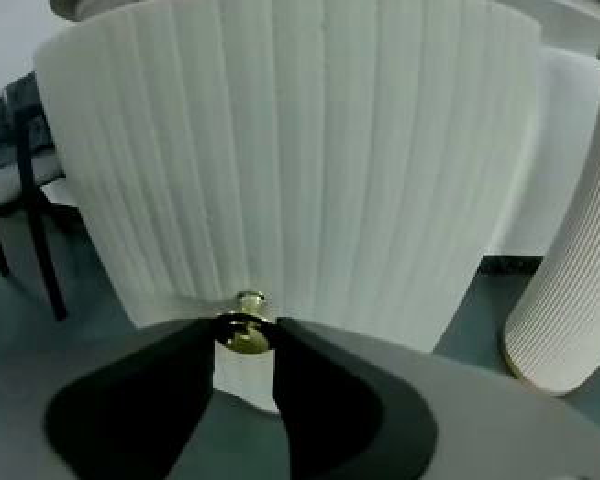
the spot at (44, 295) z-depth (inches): 27.9
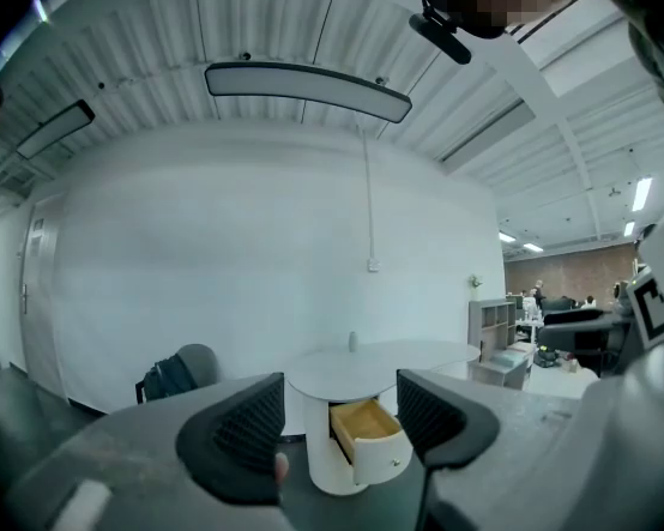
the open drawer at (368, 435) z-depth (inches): 21.8
